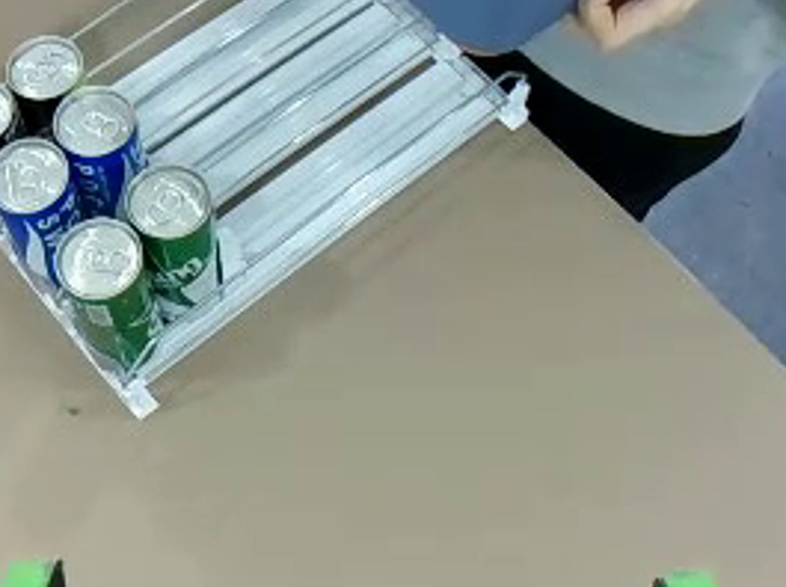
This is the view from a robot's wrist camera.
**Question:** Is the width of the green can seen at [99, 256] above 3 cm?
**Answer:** yes

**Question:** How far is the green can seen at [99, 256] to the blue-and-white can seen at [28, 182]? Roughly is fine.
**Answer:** approx. 7 cm

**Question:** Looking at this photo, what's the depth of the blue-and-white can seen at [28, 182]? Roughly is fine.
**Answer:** approx. 62 cm

